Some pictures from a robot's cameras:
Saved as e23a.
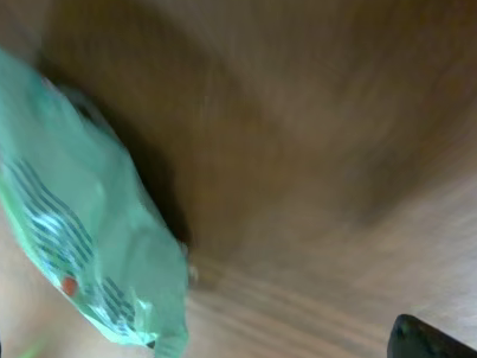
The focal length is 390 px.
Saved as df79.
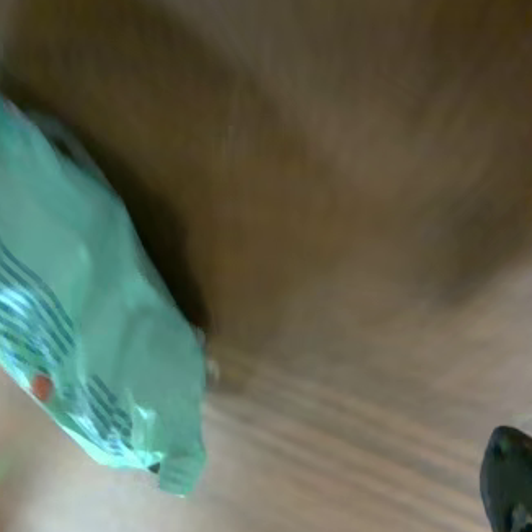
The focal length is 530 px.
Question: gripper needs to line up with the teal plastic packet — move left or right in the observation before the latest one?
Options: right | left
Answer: left

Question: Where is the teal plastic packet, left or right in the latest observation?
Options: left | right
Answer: left

